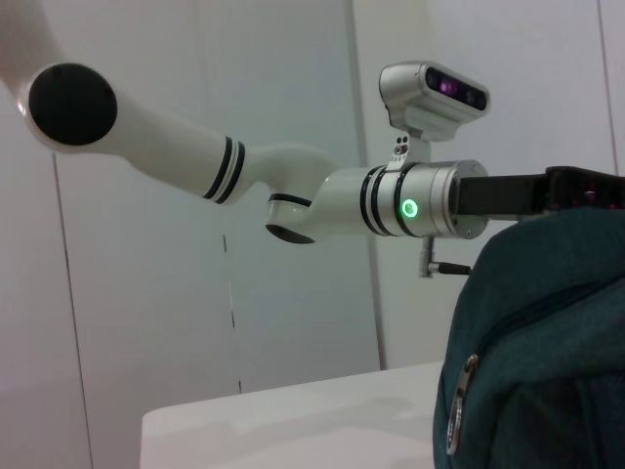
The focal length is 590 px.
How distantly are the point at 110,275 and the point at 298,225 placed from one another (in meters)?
0.939

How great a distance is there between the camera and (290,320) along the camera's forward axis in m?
1.433

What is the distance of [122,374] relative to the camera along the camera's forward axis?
1.384 metres

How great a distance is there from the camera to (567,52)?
2.477 feet

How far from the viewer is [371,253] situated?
4.744 feet

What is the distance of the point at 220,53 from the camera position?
1379 millimetres

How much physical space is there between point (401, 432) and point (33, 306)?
1047 millimetres

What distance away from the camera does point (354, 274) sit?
1445mm

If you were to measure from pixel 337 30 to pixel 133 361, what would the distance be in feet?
3.014

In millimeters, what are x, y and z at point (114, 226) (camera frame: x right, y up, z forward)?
(-463, 24, 1348)

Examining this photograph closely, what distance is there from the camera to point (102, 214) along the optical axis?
134.1 centimetres

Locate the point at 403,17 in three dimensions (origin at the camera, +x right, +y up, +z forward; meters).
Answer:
(0.166, 0.430, 1.164)

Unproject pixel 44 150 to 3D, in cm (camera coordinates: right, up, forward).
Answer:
(-60.2, 18.8, 130.9)

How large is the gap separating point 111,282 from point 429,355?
728 millimetres

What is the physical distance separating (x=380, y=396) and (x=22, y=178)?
1005mm

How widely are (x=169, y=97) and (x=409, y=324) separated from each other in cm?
75.1

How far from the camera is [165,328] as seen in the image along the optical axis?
1.390 m

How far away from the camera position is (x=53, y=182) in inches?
51.86
